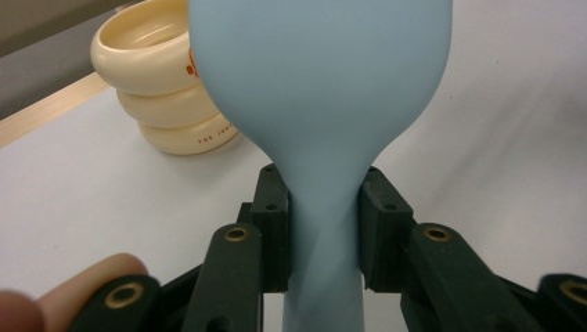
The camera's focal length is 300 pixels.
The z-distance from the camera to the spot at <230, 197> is 23.9 cm.
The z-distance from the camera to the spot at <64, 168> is 28.0 cm.
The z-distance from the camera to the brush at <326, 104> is 6.7 cm.
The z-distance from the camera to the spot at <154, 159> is 27.4 cm.
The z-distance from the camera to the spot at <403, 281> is 7.6 cm.
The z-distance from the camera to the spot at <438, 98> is 28.0 cm.
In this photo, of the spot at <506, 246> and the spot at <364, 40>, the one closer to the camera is the spot at <364, 40>.
